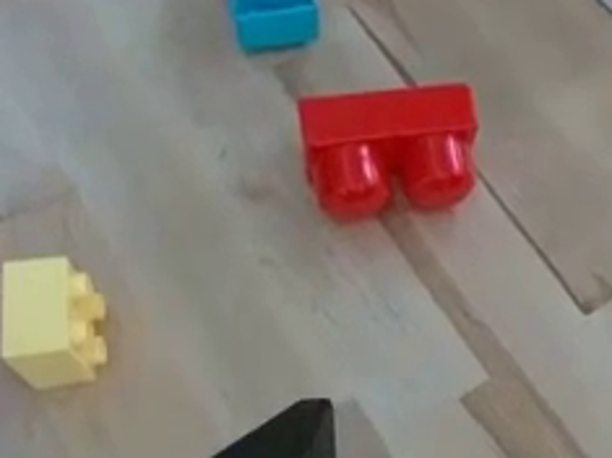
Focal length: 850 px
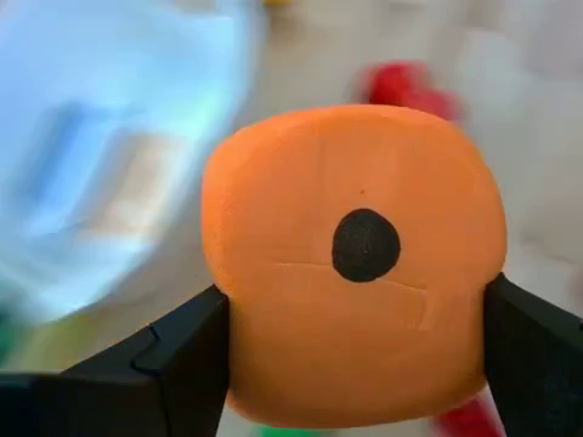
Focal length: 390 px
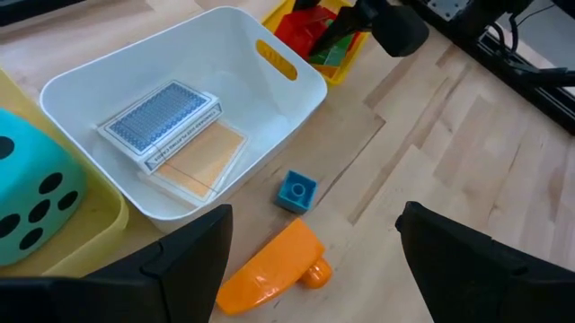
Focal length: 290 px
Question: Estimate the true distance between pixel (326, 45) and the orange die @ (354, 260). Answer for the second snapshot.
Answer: About 25.9 cm apart.

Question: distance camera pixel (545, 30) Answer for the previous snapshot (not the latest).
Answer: 28.6 cm or so.

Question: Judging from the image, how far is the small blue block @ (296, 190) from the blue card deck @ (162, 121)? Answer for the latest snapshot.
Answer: Around 13.9 cm, point to point.

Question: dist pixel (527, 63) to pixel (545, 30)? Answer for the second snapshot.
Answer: Roughly 3.2 cm in a straight line.

